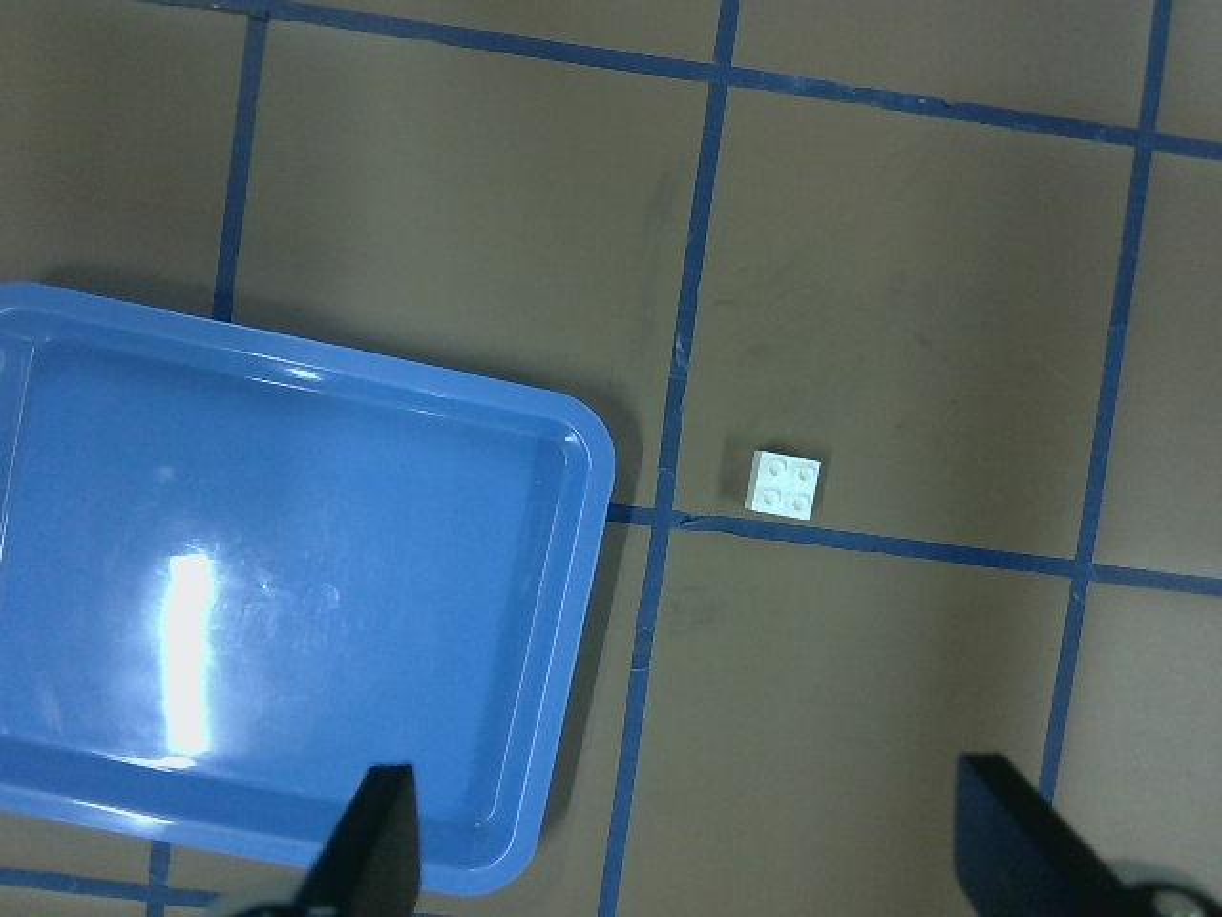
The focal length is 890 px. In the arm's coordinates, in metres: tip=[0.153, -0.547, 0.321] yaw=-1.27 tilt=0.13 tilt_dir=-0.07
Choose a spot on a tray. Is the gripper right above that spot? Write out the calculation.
Tray: at (298, 562)
Where the gripper would land: (611, 571)
Error right in the image ~ -0.169 m
Error up in the image ~ 0.009 m
Image right, in the arm's axes = (cos(yaw), sin(yaw)) = (cos(-1.27), sin(-1.27)) = (0.296, -0.955)
Image up, in the arm's axes = (-sin(yaw), cos(yaw)) = (0.955, 0.296)
Move = error right * image right + error up * image up = -0.169 * (0.296, -0.955) + 0.009 * (0.955, 0.296) = (-0.041, 0.164) m
Goal = tip + move = (0.153, -0.547) + (-0.041, 0.164) = (0.112, -0.383) m
Length of the move = sqrt((-0.041)**2 + 0.164**2) = 0.169 m
Lined up (within 0.02 m)? 0.169 >= 0.02, so no
